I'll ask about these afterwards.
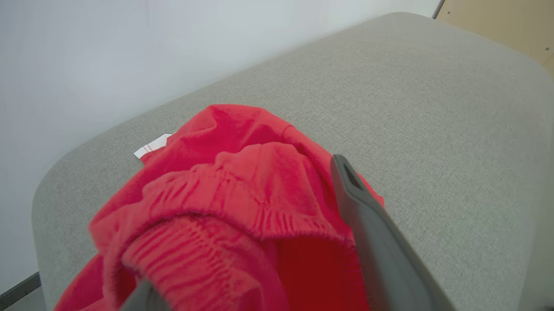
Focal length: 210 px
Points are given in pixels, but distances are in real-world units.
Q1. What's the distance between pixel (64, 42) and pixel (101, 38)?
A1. 4.3 centimetres.

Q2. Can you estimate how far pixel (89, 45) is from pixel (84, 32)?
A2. 1.8 centimetres.

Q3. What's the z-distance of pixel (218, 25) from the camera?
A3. 38.5 centimetres.

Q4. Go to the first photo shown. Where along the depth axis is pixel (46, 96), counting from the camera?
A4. 28.1 centimetres.

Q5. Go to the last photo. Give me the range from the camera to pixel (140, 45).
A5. 32.5 centimetres.

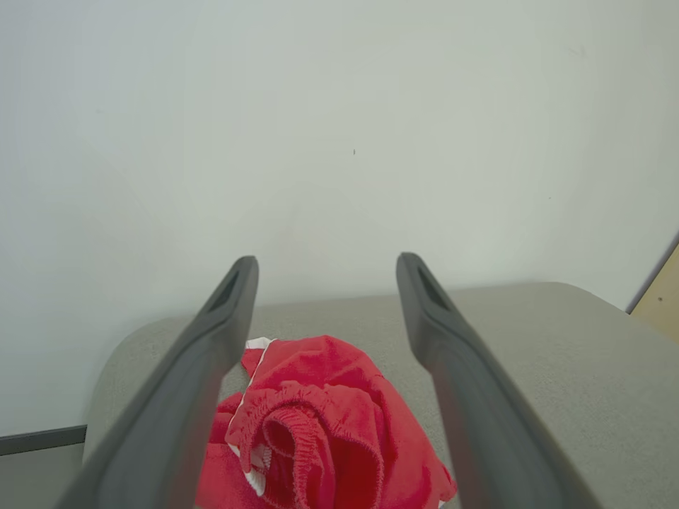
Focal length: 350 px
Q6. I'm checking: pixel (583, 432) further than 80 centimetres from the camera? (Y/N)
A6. N.

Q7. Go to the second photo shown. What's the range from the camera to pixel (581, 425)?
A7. 39.0 centimetres.

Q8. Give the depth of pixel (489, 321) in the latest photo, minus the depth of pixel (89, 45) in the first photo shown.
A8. 24.4 centimetres.

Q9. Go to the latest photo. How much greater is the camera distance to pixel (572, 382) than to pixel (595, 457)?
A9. 8.8 centimetres.

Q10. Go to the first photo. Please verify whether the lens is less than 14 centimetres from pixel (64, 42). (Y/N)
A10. N.

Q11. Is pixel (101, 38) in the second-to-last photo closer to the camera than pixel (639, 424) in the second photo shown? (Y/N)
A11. Y.

